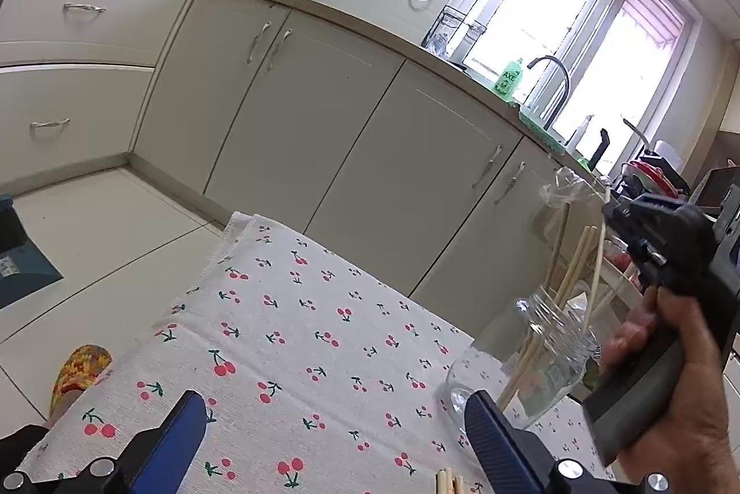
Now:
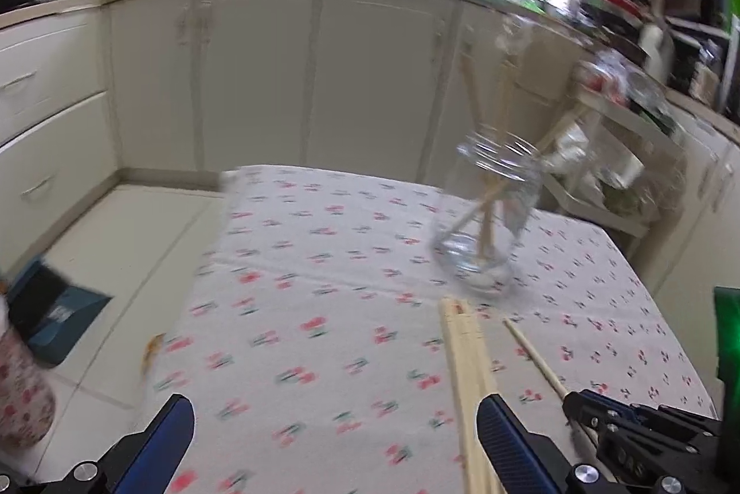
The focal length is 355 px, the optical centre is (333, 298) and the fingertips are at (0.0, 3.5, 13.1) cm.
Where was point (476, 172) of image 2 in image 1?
[518, 332]
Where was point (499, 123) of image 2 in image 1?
[567, 288]
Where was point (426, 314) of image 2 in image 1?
[419, 487]
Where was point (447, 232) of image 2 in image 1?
[455, 383]
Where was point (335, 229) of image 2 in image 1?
[338, 339]
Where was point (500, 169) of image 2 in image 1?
[548, 339]
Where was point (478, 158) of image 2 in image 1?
[534, 320]
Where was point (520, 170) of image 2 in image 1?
[567, 348]
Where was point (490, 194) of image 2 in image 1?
[525, 361]
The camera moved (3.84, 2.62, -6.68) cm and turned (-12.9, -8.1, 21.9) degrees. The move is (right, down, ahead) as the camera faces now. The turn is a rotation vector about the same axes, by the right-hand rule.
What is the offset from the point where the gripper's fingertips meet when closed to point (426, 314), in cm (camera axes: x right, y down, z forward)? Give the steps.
In image 1: (419, 487)
Lens distortion: too large to triangulate
Estimated depth: about 26.0 cm
Right of the camera: about 7.0 cm
Down from the camera: about 1.2 cm
Offset = (right, down, depth) - fingertips = (7.0, 1.2, 26.0) - (0.0, 3.5, 13.1) = (7.0, -2.3, 12.9) cm
Between the fingers? no
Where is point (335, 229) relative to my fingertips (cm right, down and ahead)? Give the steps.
In image 1: (338, 339)
Lens distortion: small
With the camera's turn undone = (338, 339) rotated by (12.9, 8.1, -21.9) degrees = (388, 246)
Shift in x = 388 - 335 = 53 px
Pixels from centre = 388 - 333 = 55 px
Depth = (focal length * move right - pixels from centre * move ahead) / shift = (355 * 3.84 - 55 * (-6.68)) / 53 = (1363.2 - (-367.4)) / 53 = 1730.6 / 53 = 32.7 cm
Right of the camera: about 0.2 cm
Down from the camera: about -6.5 cm
Offset = (right, down, depth) - fingertips = (0.2, -6.5, 32.7) - (0.0, 3.5, 13.1) = (0.2, -10.0, 19.6) cm
Between the fingers? no
